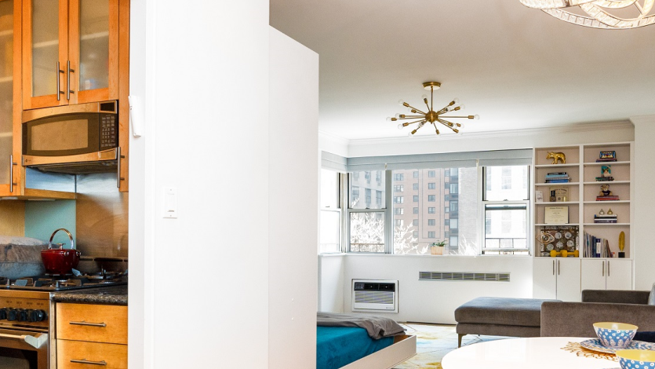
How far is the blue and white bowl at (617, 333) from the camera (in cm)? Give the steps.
Edges: (592, 325), (637, 327)
Physical size ≈ 15.0 cm
Apparent size = √((637 - 592)² + (327 - 325)²) = 45 px
Focal length ≈ 590 px
Distance from the camera = focal length · physical size / apparent size = 590 · 15.0 / 45 = 196.7 cm
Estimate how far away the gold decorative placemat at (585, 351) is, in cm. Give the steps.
Edges: (565, 344), (614, 360)
Physical size ≈ 18.0 cm
Apparent size = √((614 - 565)² + (360 - 344)²) = 52 px
Distance from the camera = focal length · physical size / apparent size = 590 · 18.0 / 52 = 204.2 cm
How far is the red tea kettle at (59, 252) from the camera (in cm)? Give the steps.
Edges: (60, 227), (60, 275)
Physical size ≈ 23.9 cm
Apparent size = 275 - 227 = 48 px
Distance from the camera = focal length · physical size / apparent size = 590 · 23.9 / 48 = 293.8 cm
